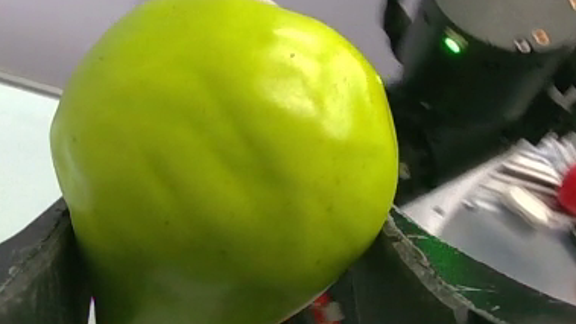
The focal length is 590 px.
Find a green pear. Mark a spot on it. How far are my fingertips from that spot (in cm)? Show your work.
Where the fingertips would meet: pixel (224, 192), depth ≈ 14.9 cm
Green pear: pixel (224, 180), depth ≈ 9.4 cm
Ahead = object depth − fingertip depth = 9.4 − 14.9 = -5.5 cm
Right of the fingertips ≈ 0.1 cm
Down from the fingertips ≈ -0.8 cm
Distance = √(ahead² + right² + down²) = √((-5.5)² + 0.1² + (-0.8)²) = 5.6 cm
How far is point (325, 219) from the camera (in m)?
0.10
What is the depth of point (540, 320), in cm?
6.7
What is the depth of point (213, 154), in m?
0.09
